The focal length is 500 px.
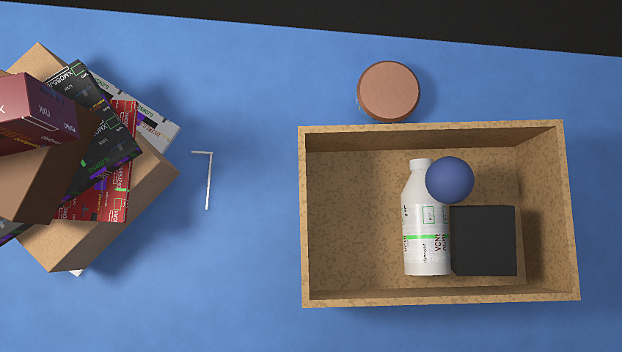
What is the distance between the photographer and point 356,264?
660 mm

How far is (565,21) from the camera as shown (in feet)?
5.49

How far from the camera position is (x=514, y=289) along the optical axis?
0.60 m

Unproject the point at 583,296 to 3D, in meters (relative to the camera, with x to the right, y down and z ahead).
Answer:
(0.357, 0.158, 0.657)

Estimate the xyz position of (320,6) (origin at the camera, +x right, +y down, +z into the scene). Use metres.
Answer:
(0.031, -0.567, 1.682)

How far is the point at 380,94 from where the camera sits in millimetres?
660

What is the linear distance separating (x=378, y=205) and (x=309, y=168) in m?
0.10

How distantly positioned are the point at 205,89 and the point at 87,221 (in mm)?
240

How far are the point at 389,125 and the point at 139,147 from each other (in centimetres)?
28.5

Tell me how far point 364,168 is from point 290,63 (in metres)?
0.18

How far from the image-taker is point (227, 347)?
2.127 ft

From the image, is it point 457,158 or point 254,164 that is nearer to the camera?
point 457,158

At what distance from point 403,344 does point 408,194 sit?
19.6cm

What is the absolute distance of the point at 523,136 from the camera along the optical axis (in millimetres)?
614

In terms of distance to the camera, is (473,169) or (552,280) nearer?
(552,280)

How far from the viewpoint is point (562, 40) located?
166.5cm

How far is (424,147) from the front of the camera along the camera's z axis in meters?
0.67

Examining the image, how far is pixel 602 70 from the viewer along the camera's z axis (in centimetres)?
70.1

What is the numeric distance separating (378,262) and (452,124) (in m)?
0.21

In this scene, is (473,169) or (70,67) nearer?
(70,67)

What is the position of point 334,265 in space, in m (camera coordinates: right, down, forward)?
(0.031, 0.117, 0.660)
